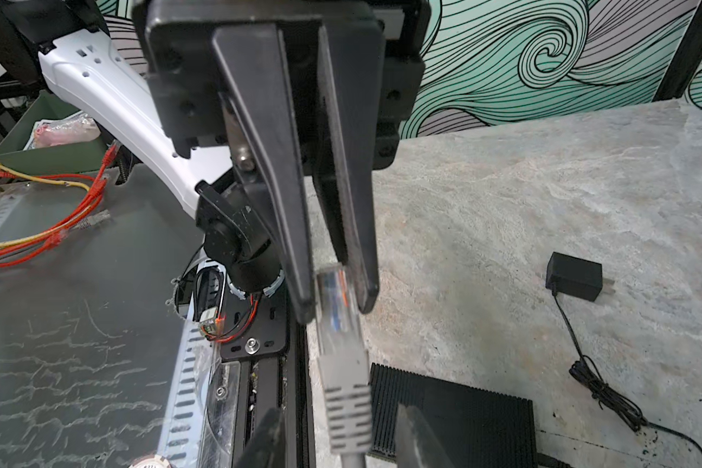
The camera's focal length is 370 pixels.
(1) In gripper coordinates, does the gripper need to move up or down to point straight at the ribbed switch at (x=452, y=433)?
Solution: In the gripper's own frame, the vertical direction toward the ribbed switch at (x=452, y=433) is down.
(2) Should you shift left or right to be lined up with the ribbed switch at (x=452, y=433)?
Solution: To center on the ribbed switch at (x=452, y=433), the arm must translate right.
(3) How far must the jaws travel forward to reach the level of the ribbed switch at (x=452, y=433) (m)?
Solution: The approach-axis offset between the TCP and the ribbed switch at (x=452, y=433) is 0.13 meters.
